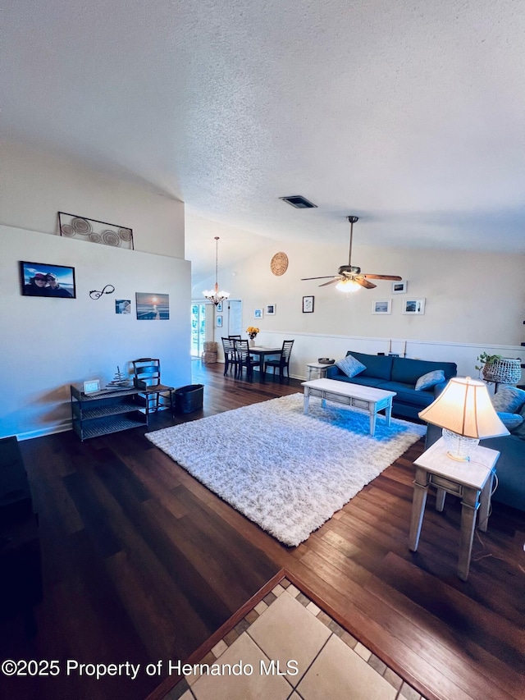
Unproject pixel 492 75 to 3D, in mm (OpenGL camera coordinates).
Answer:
(1019, 1218, -1228)

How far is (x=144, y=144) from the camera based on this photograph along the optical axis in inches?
107

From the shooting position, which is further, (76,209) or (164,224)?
(164,224)

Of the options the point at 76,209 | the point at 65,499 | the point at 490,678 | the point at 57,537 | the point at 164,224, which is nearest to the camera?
the point at 490,678

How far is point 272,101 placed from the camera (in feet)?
5.78

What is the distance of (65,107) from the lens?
89.4 inches

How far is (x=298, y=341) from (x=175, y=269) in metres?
3.77

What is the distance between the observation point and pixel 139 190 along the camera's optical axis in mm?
4074

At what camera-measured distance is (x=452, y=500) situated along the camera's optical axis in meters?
2.41

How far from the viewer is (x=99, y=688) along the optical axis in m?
1.14

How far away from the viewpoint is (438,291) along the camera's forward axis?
5020 mm

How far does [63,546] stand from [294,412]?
326 centimetres

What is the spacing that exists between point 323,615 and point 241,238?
694 centimetres

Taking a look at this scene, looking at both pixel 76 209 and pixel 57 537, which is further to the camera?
pixel 76 209

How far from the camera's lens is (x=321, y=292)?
669 cm

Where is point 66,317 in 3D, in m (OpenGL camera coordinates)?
(-2.51, 0.42, -3.56)

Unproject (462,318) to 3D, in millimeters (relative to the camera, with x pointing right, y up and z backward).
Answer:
(3472, 542, -4816)

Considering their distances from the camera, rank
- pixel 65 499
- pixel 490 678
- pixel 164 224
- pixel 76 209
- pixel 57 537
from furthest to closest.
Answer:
pixel 164 224
pixel 76 209
pixel 65 499
pixel 57 537
pixel 490 678

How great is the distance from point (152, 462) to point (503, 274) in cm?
567

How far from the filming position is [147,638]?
131cm

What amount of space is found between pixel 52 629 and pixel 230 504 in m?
1.21

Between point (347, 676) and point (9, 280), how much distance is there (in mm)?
4360

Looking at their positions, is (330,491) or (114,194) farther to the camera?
(114,194)
